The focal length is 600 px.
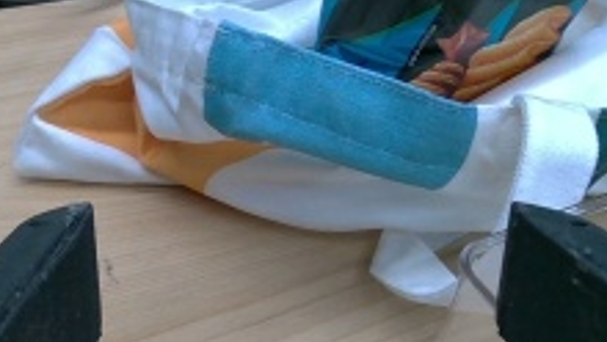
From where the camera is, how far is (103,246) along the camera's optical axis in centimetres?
25.8

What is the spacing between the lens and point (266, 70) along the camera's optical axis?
20.2cm

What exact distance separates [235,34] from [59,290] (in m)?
0.139

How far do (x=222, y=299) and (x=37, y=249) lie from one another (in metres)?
0.168

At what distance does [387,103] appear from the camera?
199 mm

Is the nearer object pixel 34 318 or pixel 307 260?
pixel 34 318

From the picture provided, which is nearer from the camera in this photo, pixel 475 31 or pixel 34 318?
pixel 34 318

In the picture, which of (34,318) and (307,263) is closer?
(34,318)

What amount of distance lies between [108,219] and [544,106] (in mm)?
187

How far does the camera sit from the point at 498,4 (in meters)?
0.266

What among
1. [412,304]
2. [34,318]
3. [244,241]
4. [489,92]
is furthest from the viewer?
[489,92]

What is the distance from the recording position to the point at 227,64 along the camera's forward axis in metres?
0.203

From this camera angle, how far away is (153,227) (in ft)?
0.887

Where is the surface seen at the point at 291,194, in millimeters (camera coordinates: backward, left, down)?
(-242, 6, 10)

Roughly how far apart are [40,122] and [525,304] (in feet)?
0.814

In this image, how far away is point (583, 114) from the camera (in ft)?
0.651

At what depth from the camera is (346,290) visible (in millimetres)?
252

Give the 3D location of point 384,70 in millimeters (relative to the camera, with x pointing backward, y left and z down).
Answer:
(-277, -35, -45)

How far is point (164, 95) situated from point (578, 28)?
28.4 cm

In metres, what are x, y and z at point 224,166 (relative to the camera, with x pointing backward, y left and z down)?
(-0.252, 0.034, -0.002)

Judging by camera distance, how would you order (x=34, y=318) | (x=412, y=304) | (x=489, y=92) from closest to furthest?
(x=34, y=318) < (x=412, y=304) < (x=489, y=92)

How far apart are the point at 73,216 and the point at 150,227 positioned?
18.5 cm

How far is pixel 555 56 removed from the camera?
30.8cm
